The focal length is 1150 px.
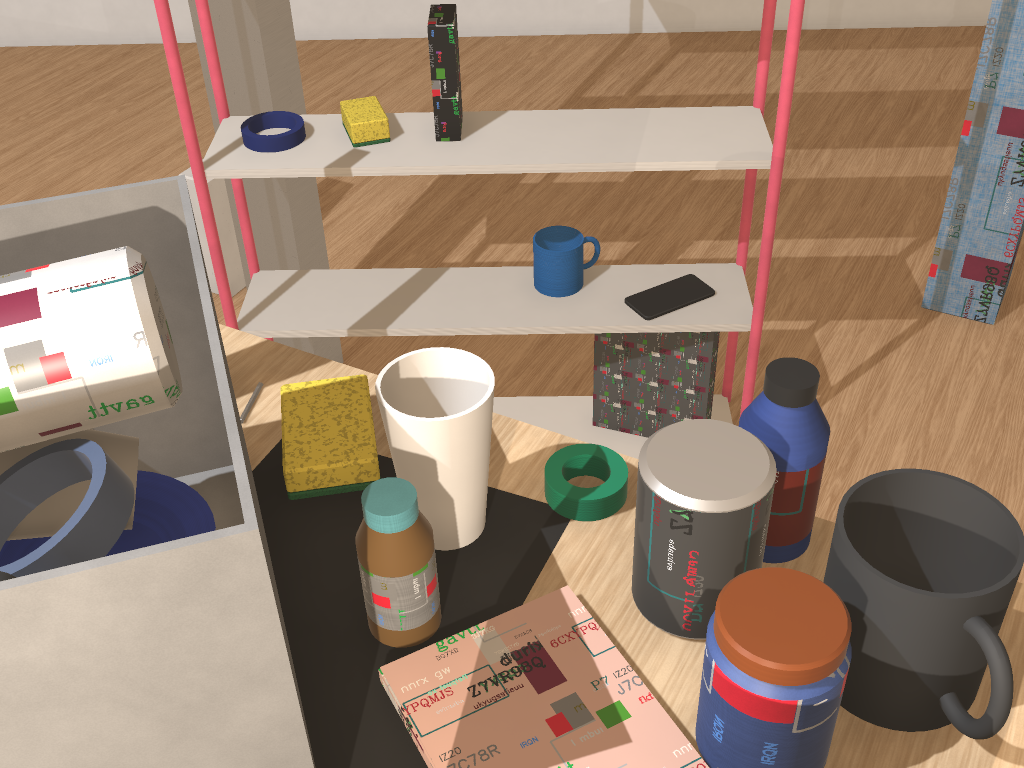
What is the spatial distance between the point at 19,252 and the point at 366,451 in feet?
0.80

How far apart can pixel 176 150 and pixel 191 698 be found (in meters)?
2.93

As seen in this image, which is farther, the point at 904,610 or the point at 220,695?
the point at 904,610

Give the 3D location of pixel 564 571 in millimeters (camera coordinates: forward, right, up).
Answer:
(708, 32, -115)

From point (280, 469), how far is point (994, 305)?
6.594 feet

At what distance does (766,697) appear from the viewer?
1.742 ft

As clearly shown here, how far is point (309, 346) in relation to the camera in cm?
228.2

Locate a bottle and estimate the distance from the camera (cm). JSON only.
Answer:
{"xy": [397, 565], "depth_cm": 62.3}

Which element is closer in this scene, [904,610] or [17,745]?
[17,745]

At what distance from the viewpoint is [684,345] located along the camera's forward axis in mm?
2006

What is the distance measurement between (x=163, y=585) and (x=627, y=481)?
1.225 feet

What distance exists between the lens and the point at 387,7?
3.72 m

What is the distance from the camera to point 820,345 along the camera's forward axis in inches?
94.51

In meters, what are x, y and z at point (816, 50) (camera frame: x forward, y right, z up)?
(3.611, 0.954, 1.045)

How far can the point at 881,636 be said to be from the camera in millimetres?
577

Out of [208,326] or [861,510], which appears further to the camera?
[861,510]

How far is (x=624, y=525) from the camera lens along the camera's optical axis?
737mm

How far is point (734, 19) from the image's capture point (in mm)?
3731
